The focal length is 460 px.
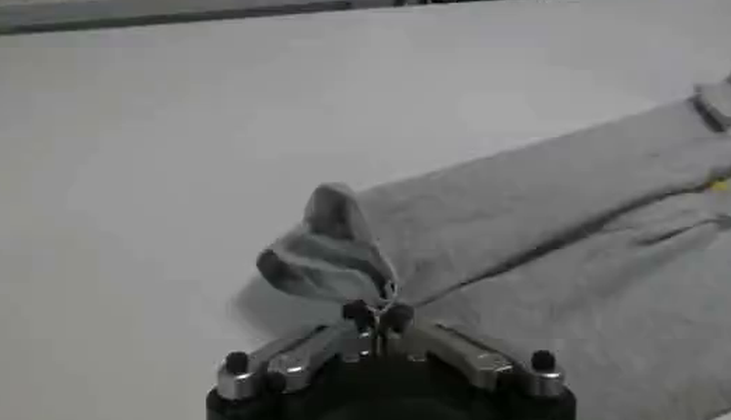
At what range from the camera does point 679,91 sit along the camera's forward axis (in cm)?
47.3

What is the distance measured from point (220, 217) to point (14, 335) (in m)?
0.12

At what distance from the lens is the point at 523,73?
48.7 centimetres

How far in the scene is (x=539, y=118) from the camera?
16.24 inches

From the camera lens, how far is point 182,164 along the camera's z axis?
32.9 cm

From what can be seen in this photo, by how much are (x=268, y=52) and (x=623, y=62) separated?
398mm

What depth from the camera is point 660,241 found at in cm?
28.6

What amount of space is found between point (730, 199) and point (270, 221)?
315mm

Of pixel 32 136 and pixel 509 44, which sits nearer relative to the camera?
pixel 32 136

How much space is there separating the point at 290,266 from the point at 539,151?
0.23m

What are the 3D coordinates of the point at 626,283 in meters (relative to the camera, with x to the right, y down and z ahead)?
(0.144, 0.041, 0.261)

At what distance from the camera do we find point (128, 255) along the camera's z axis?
258 mm

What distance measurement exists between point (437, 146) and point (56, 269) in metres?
0.27

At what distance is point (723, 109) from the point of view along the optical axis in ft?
1.39

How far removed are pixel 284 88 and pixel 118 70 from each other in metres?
0.17

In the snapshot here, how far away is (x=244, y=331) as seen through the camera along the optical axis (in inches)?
8.95

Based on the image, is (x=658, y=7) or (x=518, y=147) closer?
(x=518, y=147)

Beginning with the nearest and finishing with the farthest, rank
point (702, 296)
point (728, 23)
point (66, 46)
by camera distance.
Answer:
point (702, 296)
point (66, 46)
point (728, 23)

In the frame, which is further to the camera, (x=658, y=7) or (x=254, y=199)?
(x=658, y=7)

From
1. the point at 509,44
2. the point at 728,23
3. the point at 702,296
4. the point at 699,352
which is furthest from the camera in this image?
the point at 728,23

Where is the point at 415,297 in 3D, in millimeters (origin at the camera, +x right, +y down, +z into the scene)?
(24, 42, 225)

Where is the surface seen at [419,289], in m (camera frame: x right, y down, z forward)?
(0.026, 0.039, 0.229)

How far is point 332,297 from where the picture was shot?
21.9 centimetres
